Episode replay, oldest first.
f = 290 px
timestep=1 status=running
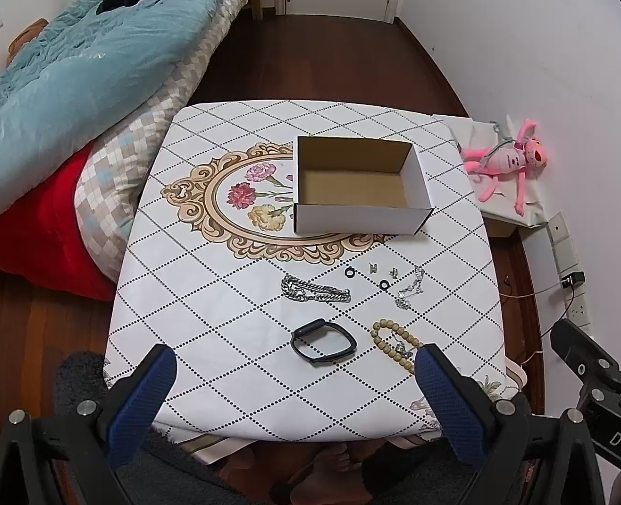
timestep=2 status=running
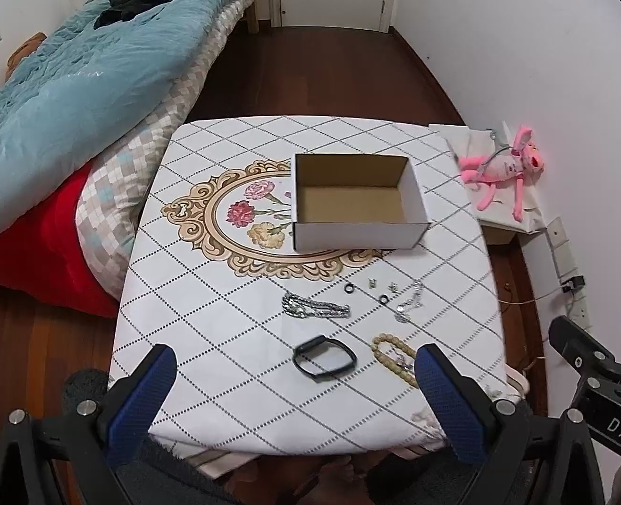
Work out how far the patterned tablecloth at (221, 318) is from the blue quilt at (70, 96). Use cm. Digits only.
49.4

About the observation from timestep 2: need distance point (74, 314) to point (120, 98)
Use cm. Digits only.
74.6

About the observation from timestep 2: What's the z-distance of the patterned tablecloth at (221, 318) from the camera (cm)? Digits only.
35.1

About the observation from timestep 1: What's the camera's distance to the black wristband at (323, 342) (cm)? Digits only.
33.6

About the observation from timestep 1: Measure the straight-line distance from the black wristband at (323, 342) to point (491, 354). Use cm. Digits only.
24.5

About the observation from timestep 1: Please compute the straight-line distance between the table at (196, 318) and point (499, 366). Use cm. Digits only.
42.2

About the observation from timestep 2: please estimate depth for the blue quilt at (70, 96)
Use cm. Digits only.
33.2

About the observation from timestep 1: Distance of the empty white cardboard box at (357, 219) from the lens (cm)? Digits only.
36.6

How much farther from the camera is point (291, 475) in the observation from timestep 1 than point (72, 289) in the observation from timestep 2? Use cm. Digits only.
11.2

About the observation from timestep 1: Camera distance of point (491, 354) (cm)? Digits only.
33.4

